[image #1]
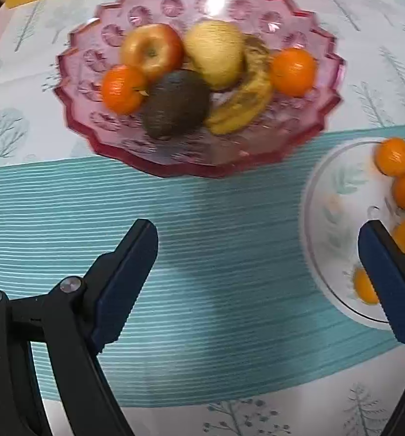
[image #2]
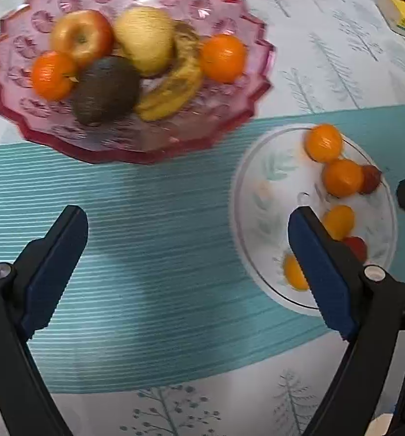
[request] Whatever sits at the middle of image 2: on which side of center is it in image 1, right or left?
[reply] Right.
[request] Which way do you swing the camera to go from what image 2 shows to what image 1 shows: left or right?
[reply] Left.
